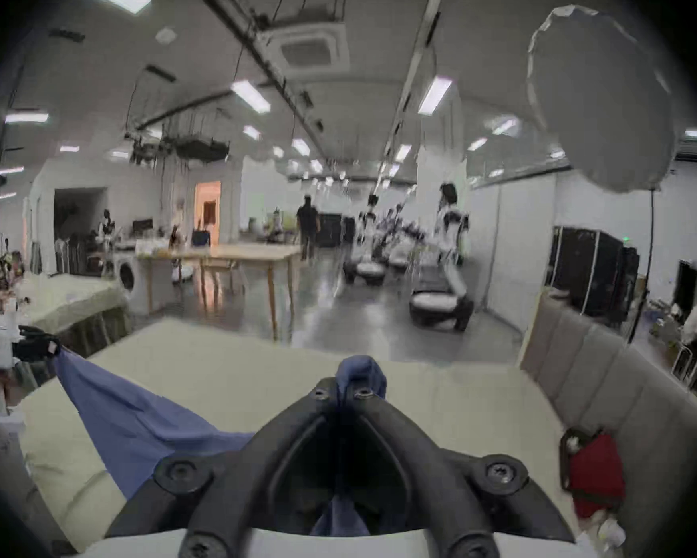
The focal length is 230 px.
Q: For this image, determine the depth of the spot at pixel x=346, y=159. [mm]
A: 7514 millimetres.
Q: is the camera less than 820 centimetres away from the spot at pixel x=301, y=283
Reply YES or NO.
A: YES.
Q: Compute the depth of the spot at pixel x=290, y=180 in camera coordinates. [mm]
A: 7700 millimetres.
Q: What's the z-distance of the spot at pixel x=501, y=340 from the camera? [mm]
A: 2023 millimetres.
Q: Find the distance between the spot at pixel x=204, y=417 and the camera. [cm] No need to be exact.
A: 51 centimetres.
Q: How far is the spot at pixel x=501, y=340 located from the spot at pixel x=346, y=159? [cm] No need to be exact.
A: 759 centimetres.
